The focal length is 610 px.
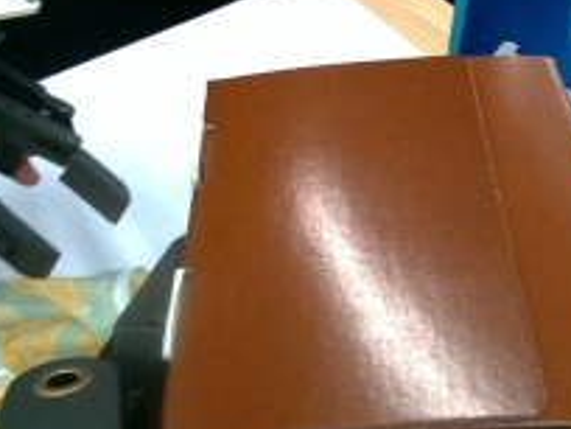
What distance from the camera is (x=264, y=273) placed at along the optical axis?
78 millimetres

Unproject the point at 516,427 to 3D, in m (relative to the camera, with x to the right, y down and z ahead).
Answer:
(0.025, 0.023, 0.061)

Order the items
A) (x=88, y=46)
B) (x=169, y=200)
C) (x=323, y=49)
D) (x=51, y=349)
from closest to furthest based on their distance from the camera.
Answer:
(x=51, y=349) < (x=169, y=200) < (x=323, y=49) < (x=88, y=46)

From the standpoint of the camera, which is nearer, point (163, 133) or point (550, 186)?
point (550, 186)

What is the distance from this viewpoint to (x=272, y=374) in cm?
6.9

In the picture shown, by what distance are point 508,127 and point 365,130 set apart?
0.071 feet

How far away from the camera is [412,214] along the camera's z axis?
8.1cm

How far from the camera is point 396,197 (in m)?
0.083

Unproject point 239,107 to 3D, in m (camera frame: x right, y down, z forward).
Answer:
(-0.007, -0.017, 0.098)

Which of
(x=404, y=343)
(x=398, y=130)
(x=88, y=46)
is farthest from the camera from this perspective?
(x=88, y=46)

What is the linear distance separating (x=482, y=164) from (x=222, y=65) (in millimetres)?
480

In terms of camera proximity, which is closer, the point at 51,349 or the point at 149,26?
the point at 51,349

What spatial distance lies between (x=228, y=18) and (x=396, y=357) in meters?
0.557

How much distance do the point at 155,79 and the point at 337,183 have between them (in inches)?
18.96

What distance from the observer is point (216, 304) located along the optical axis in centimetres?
7.7

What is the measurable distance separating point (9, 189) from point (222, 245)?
0.446 meters

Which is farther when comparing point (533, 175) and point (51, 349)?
point (51, 349)

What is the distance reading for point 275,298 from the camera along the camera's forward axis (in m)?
0.076

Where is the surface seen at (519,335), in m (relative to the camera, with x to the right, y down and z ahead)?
(0.027, 0.014, 0.068)

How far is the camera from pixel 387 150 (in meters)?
0.088

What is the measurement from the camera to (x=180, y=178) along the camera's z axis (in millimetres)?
464

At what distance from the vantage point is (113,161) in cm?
48.5

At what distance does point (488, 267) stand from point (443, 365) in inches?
0.59
